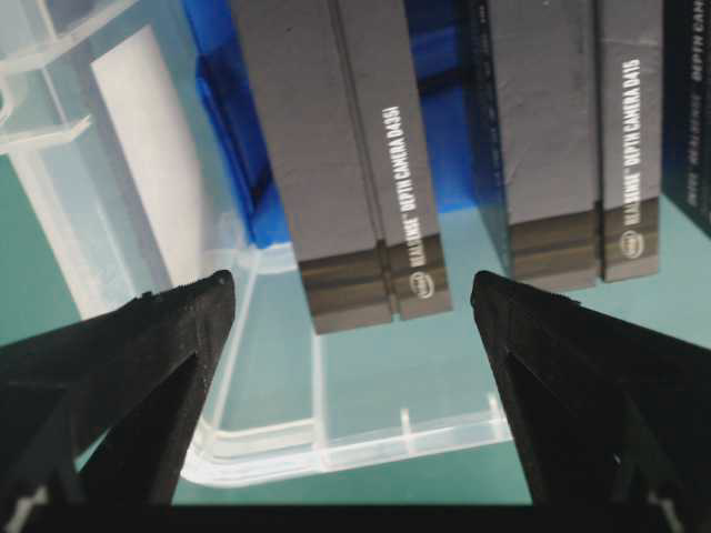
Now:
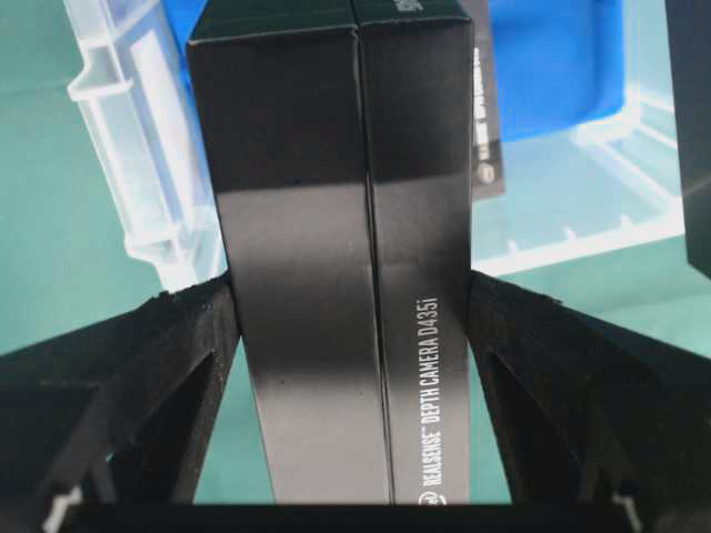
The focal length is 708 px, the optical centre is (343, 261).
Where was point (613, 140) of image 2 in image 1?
out of view
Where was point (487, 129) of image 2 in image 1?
[634, 180]
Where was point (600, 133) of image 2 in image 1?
out of view
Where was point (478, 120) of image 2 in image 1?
[622, 167]
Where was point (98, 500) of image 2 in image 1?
on the gripper
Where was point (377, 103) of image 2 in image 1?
out of view
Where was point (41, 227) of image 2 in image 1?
[28, 273]
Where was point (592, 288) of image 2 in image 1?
out of view
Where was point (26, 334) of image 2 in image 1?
hidden
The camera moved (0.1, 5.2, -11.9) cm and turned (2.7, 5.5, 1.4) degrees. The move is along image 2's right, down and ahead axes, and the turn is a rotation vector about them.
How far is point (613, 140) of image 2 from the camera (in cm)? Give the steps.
In image 1: out of view, so can't triangulate
Depth ≈ 45.4 cm
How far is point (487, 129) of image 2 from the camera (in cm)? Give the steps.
In image 1: (634, 180)
Lens distortion: small
Corrected for the turn = (634, 180) rotated by (-2.7, -5.5, -1.4) degrees = (555, 210)
Shift in y = 210 − 129 = 81 px
Pixels from centre = 210 − 261 = -51 px
Depth = (focal length × move down − pixels from centre × move ahead) / shift = (708 × 5.2 − (-51) × (-11.9)) / 81 = (3681.6 − 606.9) / 81 = 3074.7 / 81 = 38.0 cm
